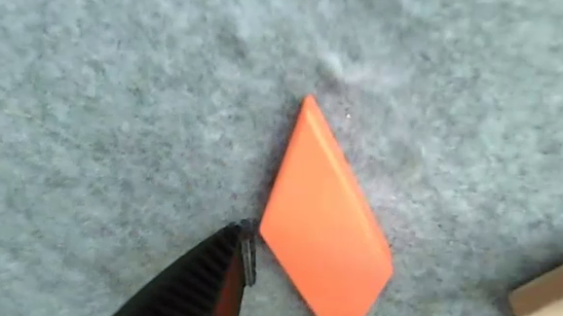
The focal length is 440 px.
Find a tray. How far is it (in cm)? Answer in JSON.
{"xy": [551, 299], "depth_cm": 10.8}
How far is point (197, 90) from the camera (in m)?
0.099
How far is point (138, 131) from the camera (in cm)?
10.5
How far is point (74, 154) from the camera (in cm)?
11.0
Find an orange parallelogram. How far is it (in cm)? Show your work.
Position in the image: (325, 227)
Edge pixels: (271, 249), (366, 199)
Size in pixels = sqrt((366 - 271)^2 + (249 - 199)^2) = 107 px
Real size ≈ 2.6 cm
Distance = focal length * real size / size in pixels = 440 * 2.6 / 107 = 10.7 cm
